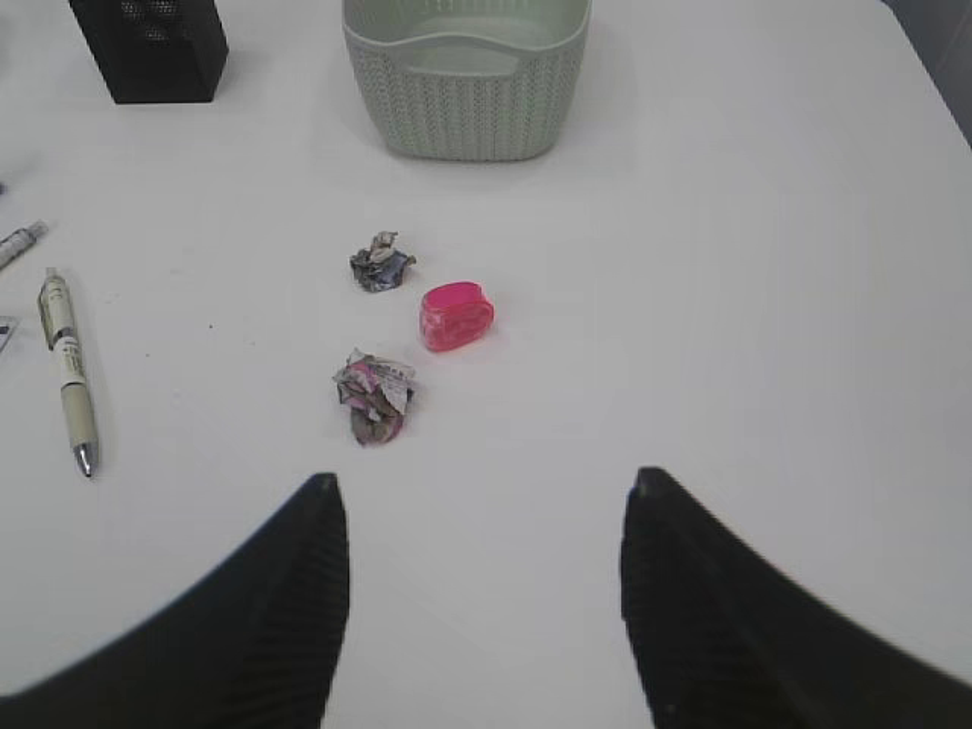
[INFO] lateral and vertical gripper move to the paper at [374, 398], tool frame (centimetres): left by 5 and down by 11
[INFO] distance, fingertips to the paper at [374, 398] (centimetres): 25
